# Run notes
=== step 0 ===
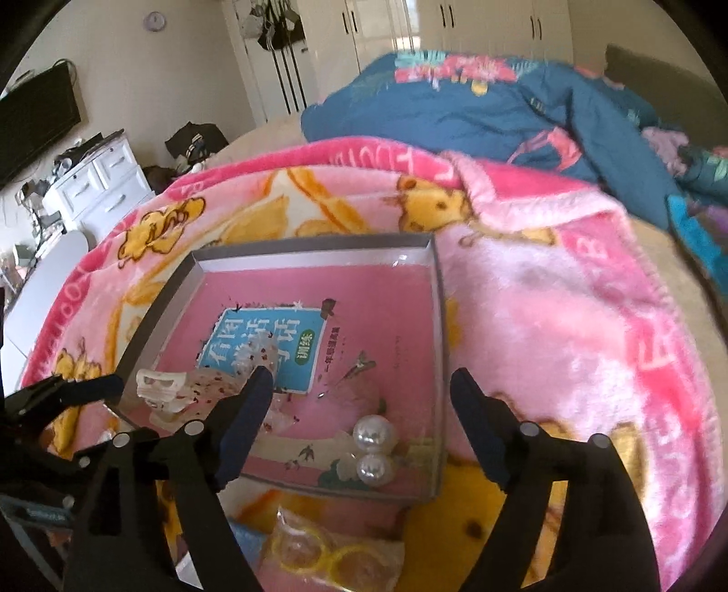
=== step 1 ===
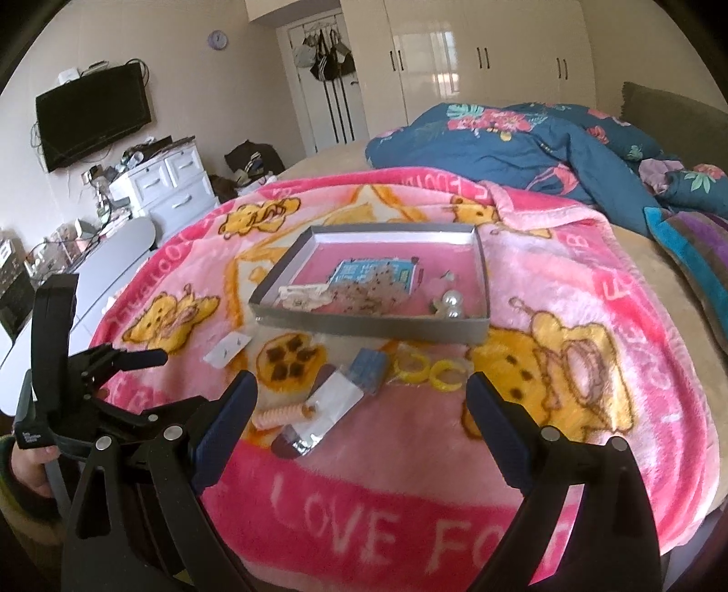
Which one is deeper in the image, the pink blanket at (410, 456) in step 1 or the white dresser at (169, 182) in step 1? the white dresser
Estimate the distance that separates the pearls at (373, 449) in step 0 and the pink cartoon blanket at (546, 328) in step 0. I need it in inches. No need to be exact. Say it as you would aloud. seven inches
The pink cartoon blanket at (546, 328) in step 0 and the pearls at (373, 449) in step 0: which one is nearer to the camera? the pearls
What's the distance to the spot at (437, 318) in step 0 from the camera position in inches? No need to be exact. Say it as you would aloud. nine inches
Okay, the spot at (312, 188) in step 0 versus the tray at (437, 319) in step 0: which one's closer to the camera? the tray at (437, 319) in step 0
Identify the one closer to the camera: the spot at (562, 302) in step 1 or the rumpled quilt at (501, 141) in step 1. the spot at (562, 302) in step 1
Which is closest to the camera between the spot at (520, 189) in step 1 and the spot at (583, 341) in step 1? the spot at (583, 341) in step 1
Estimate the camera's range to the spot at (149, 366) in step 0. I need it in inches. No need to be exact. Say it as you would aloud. nine inches
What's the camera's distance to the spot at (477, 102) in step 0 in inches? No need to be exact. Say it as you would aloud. thirteen inches
